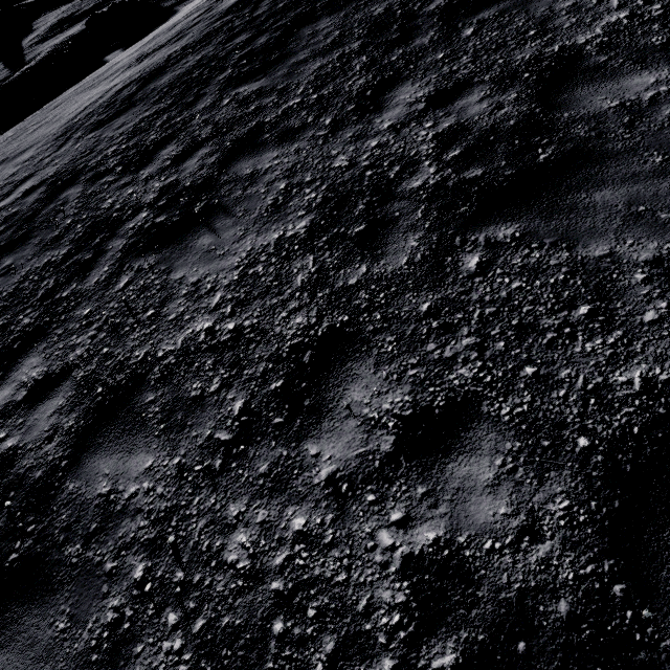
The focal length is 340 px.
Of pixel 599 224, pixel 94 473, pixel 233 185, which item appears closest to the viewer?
pixel 599 224

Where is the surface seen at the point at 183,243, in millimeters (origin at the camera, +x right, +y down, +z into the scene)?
(-1956, -1185, 4332)

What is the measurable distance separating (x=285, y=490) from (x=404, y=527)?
850 mm

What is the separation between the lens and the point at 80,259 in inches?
196

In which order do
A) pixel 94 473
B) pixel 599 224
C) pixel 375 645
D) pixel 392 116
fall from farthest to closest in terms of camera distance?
pixel 392 116, pixel 94 473, pixel 599 224, pixel 375 645

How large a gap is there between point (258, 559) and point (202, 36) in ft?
39.4

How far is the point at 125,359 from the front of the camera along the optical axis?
11.7ft

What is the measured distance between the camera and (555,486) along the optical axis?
1.95 meters

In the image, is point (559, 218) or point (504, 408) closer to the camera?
point (504, 408)

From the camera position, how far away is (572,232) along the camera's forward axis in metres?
2.72

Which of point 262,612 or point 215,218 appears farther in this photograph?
point 215,218

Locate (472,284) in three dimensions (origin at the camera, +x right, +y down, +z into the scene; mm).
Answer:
(1138, -420, 2770)

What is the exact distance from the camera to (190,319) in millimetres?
3578

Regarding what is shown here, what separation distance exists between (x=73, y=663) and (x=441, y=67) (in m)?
6.95

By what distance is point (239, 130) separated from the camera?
17.9 ft

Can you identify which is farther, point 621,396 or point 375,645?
point 621,396

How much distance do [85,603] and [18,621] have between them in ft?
1.95

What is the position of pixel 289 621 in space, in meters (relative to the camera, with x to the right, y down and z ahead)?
(-0.27, 1.71, 2.00)

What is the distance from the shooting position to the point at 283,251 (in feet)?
12.0

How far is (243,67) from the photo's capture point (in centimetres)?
675

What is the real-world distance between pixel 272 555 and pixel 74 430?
243cm

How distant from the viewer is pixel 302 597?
2.04 metres

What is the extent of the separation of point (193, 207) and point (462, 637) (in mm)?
5196
